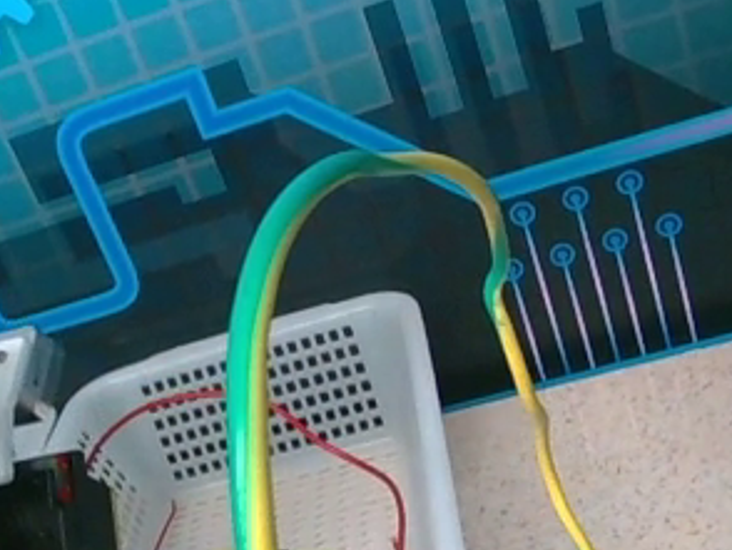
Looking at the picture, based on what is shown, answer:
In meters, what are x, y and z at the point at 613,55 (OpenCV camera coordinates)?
(0.157, -0.140, 0.636)

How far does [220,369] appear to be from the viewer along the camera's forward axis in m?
0.699

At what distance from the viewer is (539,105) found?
2.135 feet

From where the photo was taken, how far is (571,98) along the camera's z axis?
64.8 cm

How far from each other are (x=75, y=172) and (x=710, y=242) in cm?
44.3

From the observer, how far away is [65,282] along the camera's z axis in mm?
708

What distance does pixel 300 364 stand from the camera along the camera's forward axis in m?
0.697

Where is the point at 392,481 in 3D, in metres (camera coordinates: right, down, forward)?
(0.016, 0.138, 0.660)

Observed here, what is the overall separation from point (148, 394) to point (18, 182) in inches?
7.07

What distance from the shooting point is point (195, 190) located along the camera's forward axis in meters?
0.677

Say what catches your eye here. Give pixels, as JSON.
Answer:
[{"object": "green-yellow cable", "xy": [255, 386]}]

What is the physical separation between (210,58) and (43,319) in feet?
0.797

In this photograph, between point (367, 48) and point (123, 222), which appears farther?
point (123, 222)

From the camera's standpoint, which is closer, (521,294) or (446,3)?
(446,3)

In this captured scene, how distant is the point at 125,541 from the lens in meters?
0.656

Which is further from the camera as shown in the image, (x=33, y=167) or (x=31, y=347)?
(x=33, y=167)

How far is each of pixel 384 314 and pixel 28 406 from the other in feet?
0.958

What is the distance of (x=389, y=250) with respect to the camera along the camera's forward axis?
0.696 m
